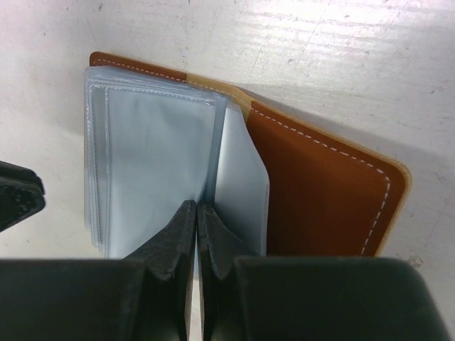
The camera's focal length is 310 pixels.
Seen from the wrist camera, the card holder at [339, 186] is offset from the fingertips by 0.054 meters to the right.
